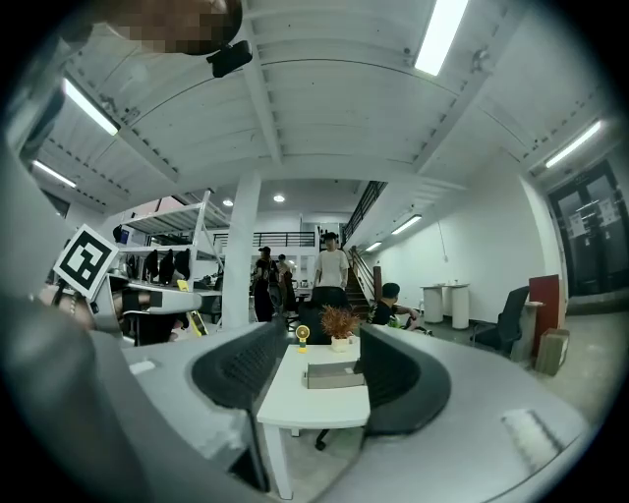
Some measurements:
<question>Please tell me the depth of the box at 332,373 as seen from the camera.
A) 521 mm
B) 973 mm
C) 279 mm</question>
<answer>A) 521 mm</answer>
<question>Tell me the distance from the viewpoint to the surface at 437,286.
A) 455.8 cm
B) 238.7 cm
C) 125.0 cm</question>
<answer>B) 238.7 cm</answer>
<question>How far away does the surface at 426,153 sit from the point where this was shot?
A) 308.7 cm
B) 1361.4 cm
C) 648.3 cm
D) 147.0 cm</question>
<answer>D) 147.0 cm</answer>
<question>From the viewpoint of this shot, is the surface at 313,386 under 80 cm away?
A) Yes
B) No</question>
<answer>A) Yes</answer>
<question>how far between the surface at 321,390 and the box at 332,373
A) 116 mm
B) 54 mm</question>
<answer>A) 116 mm</answer>
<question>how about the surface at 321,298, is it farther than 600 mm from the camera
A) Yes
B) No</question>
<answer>A) Yes</answer>
